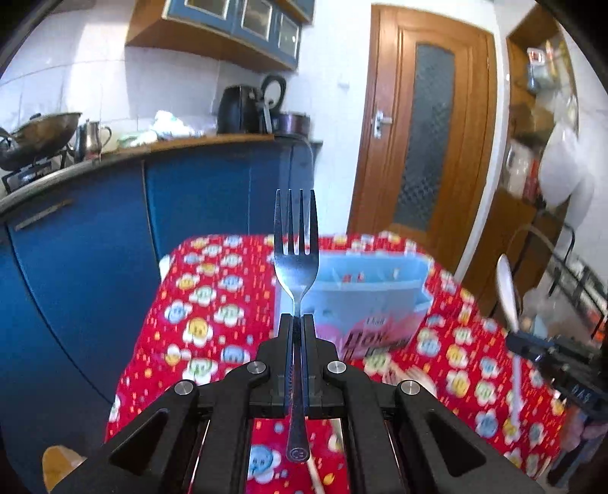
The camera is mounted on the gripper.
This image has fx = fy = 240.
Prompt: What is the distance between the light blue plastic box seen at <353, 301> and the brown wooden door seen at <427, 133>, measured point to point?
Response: 141.7 cm

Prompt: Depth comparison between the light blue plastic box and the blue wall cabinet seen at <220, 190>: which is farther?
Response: the blue wall cabinet

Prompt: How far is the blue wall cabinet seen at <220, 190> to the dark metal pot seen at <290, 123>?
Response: 77.4 cm

